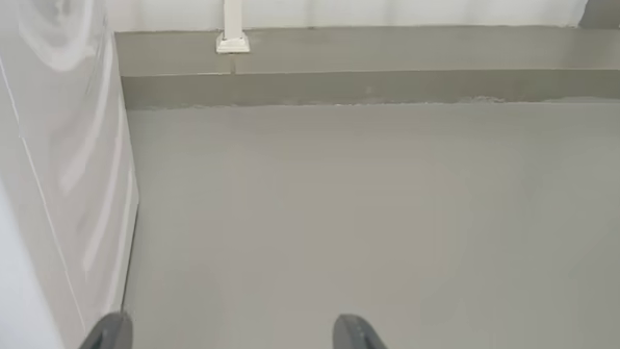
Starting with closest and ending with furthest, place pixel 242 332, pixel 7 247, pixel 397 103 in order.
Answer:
pixel 7 247 → pixel 242 332 → pixel 397 103

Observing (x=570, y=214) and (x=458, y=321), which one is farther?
(x=570, y=214)

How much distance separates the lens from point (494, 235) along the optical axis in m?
0.831

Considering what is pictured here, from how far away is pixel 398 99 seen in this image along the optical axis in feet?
3.868

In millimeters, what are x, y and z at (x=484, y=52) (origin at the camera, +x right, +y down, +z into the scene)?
(363, -250, 1261)

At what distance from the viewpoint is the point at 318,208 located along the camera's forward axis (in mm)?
855

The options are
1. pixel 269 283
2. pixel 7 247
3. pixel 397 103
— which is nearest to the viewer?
pixel 7 247

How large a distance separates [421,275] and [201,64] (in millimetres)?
676

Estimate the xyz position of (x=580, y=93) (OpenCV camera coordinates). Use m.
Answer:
(0.551, -0.157, 1.226)

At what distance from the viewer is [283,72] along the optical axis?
113.3cm

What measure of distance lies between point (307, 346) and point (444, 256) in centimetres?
26.8

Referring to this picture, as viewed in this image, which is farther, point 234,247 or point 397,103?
point 397,103

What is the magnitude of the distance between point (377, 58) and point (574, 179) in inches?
18.14

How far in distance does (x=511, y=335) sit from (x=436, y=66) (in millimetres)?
663

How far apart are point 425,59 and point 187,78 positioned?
50.3 cm

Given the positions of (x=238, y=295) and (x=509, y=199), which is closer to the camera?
(x=238, y=295)

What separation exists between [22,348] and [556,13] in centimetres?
144.4

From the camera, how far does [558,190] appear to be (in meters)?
0.946

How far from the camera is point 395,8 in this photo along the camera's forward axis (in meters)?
1.383

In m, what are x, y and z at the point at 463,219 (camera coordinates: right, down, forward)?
(0.235, 0.074, 0.861)

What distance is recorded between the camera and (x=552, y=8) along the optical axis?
1.444 metres

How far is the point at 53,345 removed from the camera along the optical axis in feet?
1.229

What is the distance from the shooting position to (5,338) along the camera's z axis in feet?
1.185
